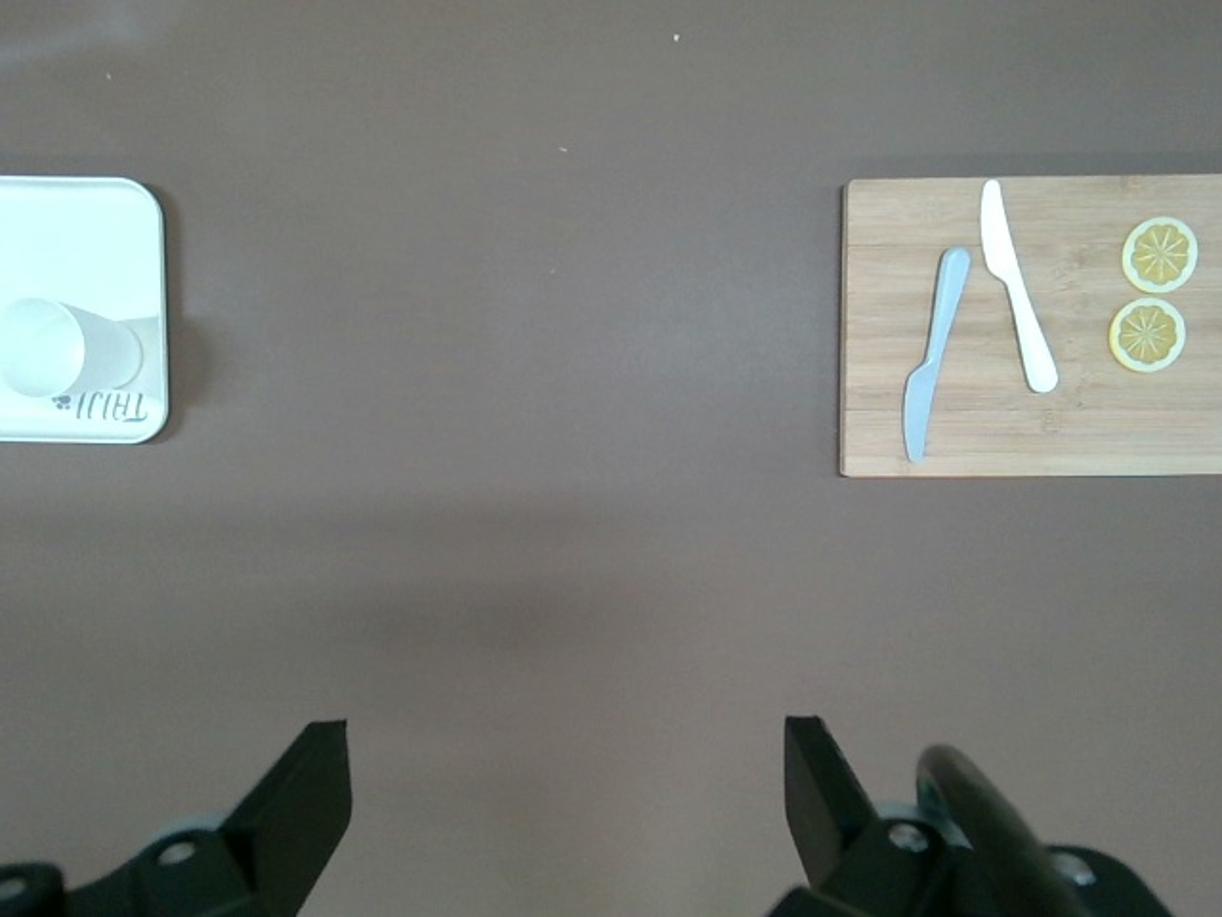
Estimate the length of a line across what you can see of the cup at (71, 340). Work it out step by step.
Physical span ≈ 6.4 cm
Edges: (71, 306), (71, 392)
Span in pixels = 392 − 306 = 86 px
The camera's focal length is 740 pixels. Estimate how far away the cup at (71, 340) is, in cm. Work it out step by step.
Distance from the camera = focal length × physical span ÷ span in pixels = 740 × 6.4 ÷ 86 = 55.1 cm
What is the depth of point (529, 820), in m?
0.650
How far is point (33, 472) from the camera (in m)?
0.640
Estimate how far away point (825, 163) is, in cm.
60.3
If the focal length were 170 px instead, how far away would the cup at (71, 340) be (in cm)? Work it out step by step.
Distance from the camera = focal length × physical span ÷ span in pixels = 170 × 6.4 ÷ 86 = 12.7 cm
